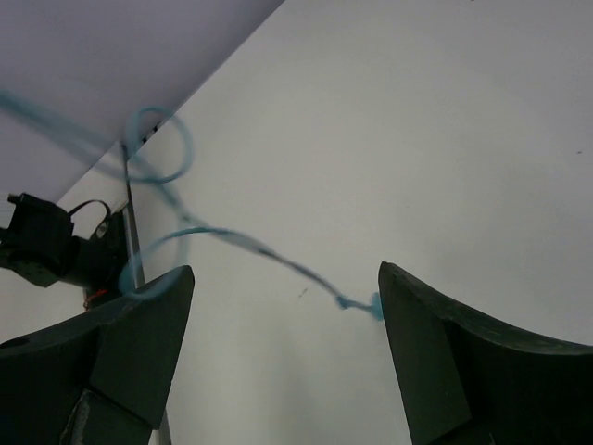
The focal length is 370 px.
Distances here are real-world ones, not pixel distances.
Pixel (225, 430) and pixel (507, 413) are 30 centimetres apart.
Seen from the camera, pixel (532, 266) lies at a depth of 23 centimetres.
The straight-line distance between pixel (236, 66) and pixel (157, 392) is 54 centimetres.
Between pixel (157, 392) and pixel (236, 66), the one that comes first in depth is pixel (157, 392).
